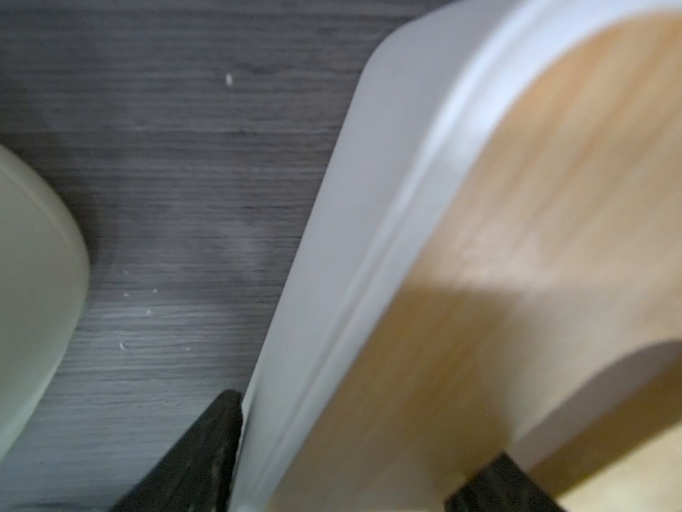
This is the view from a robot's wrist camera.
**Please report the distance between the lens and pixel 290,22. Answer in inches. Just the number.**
2.6

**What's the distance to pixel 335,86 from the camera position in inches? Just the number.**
2.9

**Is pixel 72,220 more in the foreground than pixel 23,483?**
yes

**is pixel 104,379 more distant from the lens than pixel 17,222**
yes

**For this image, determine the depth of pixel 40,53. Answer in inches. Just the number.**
2.5

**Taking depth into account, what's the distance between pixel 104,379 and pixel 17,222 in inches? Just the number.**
3.3

